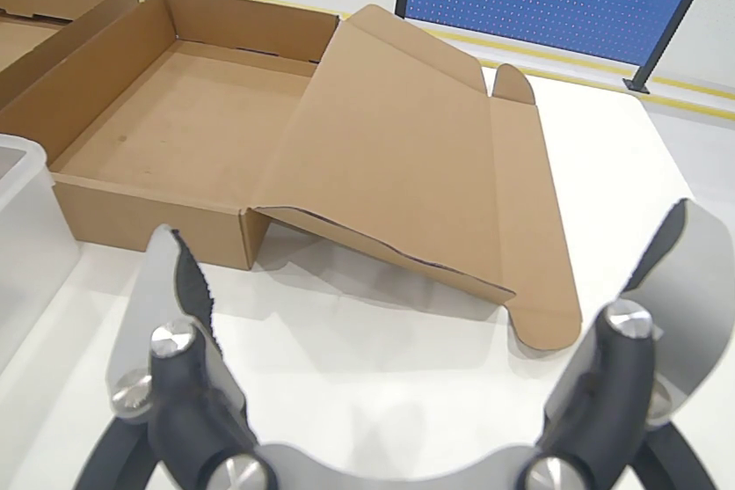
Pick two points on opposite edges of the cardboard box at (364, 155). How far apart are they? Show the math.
True size: about 48.0 cm
Opposite edges: (41, 78), (555, 201)
Size in the image = sqrt((555 - 41)^2 + (201 - 78)^2) = 529 px
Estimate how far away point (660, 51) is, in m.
2.346
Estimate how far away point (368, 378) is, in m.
0.280
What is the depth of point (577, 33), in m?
2.369
